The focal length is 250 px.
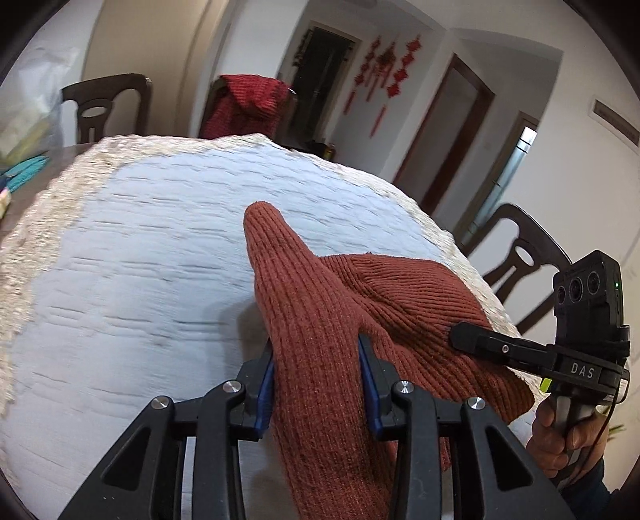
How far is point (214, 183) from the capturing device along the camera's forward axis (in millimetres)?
325

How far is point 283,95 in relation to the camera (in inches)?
31.54

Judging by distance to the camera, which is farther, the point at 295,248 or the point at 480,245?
the point at 480,245

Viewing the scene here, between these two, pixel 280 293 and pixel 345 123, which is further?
pixel 345 123

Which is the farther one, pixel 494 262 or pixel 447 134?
pixel 447 134

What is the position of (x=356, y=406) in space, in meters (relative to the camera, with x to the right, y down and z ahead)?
(0.015, 0.049, 0.083)

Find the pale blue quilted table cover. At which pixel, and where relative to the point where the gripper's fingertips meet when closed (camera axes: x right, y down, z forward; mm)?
[152,256], offset (-154, -53, 65)

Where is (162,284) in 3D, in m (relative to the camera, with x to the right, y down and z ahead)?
(-0.131, 0.008, 0.180)

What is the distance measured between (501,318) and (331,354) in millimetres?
411

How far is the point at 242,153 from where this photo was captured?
441 mm

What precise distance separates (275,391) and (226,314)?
0.370ft

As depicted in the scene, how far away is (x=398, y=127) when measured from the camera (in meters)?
1.974

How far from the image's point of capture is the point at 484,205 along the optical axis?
2285mm

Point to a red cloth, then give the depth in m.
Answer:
(248, 104), 0.764 m

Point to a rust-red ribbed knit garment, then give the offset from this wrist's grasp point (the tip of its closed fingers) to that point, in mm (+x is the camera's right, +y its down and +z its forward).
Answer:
(344,304), offset (13, -21, -16)

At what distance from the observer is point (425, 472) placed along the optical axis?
0.135 feet

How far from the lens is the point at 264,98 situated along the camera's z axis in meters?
0.769

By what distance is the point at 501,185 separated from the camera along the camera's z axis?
2.054m

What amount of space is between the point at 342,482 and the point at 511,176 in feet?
10.023

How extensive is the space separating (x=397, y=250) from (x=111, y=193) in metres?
0.426
